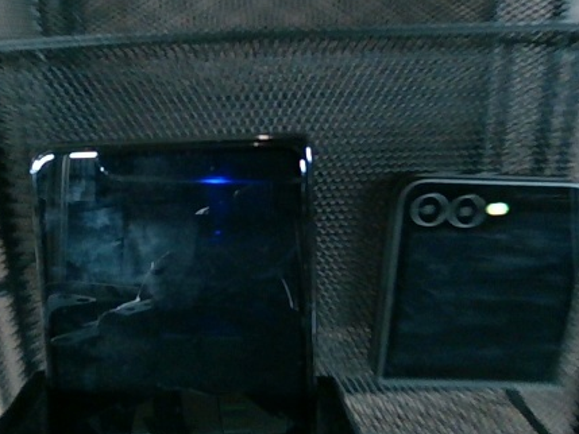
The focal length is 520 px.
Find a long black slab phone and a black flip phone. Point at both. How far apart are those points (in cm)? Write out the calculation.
Long black slab phone: pixel (173, 286), depth ≈ 14.5 cm
Black flip phone: pixel (477, 286), depth ≈ 19.0 cm
Gap in the image plane ≈ 10.7 cm
Depth gap = 19.0 - 14.5 = 4.5 cm
Straight-line distance = √(gap in the image plane² + depth gap²) = √(10.7² + 4.5²) = 11.6 cm
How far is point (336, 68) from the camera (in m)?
0.303
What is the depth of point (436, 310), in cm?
19.4
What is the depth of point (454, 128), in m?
0.311
